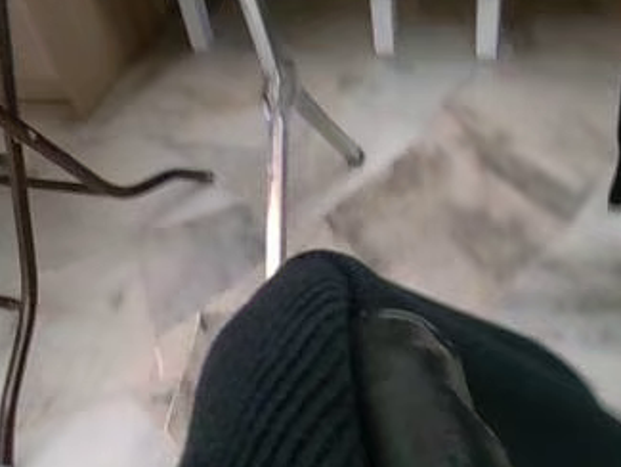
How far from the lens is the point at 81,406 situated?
1.057 metres

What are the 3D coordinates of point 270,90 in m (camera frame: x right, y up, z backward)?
(-0.052, 0.177, -0.987)

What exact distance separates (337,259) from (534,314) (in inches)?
40.03

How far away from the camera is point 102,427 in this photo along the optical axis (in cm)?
102.7

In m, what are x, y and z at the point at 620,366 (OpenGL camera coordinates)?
(0.386, -0.168, -0.984)

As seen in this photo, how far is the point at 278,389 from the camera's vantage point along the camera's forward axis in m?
0.070

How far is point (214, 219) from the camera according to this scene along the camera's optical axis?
4.261 feet

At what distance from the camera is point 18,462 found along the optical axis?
100.5 centimetres

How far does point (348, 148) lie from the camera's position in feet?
4.249

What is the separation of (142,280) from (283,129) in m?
0.377

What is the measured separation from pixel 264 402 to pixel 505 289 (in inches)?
42.16

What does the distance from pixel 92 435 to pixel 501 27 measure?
1.024 meters

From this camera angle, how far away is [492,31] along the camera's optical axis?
57.76 inches

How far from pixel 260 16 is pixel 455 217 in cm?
45.9

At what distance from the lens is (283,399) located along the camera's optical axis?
69 mm

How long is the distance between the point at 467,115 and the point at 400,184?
0.209m

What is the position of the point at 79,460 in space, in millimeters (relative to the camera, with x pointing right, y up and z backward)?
(-313, -306, -994)

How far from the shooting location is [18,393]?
3.238ft
